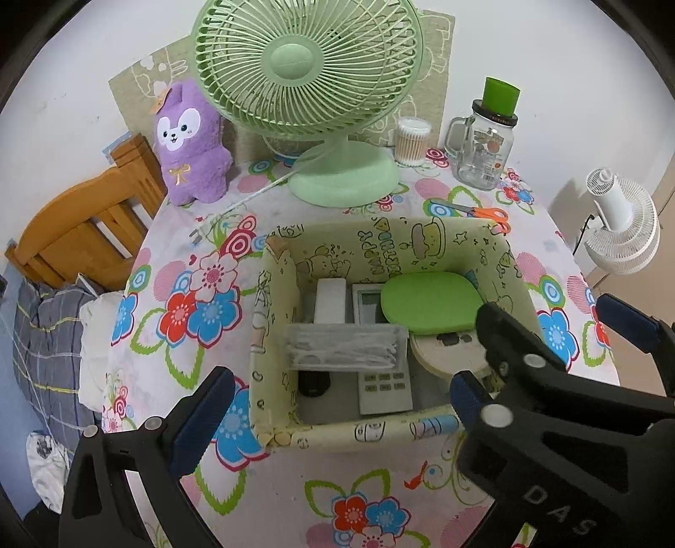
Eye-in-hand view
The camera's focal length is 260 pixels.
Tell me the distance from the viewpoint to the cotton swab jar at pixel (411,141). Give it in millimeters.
roughly 348 millimeters

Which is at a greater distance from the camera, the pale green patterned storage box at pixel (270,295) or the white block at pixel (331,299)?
the white block

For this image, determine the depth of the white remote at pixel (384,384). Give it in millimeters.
roughly 199 millimeters

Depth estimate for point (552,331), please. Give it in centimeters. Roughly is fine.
roughly 23 centimeters

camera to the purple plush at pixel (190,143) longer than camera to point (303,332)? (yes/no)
yes

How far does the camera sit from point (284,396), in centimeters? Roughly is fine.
roughly 16 centimeters

